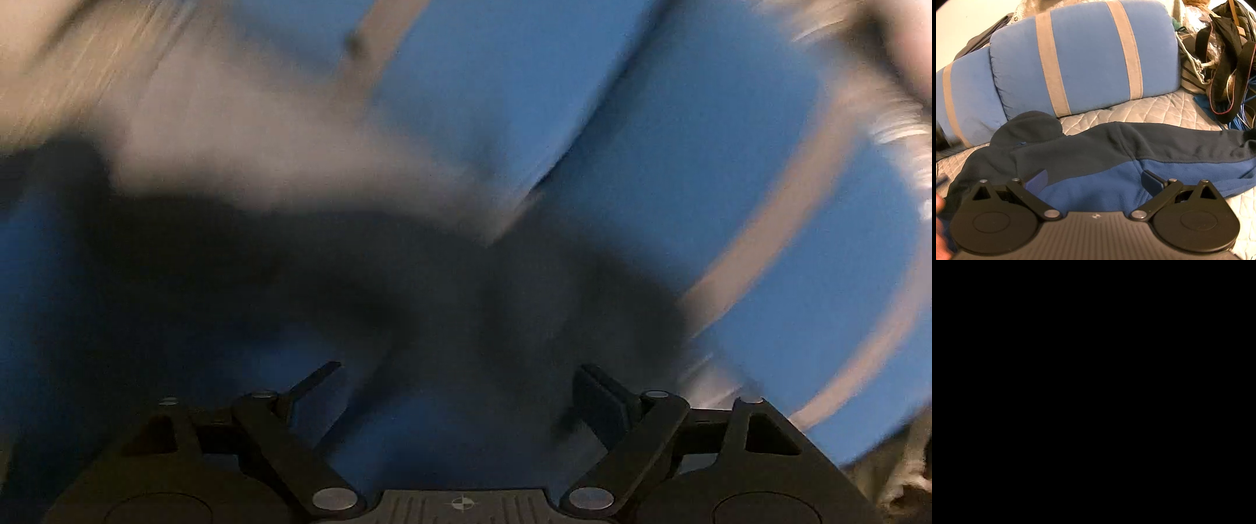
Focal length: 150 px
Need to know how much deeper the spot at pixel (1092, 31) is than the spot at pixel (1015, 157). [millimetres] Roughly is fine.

by 53 millimetres

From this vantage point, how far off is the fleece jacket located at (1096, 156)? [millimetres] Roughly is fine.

I'd say 282 millimetres.

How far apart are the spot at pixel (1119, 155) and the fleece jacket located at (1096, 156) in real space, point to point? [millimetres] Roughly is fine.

43 millimetres

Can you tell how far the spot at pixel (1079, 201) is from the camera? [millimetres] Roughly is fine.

Maybe 212 millimetres.

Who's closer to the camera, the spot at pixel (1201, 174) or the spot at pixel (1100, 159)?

The spot at pixel (1201, 174) is in front.

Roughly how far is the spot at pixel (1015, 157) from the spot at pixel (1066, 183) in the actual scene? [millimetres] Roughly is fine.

It's about 119 millimetres.

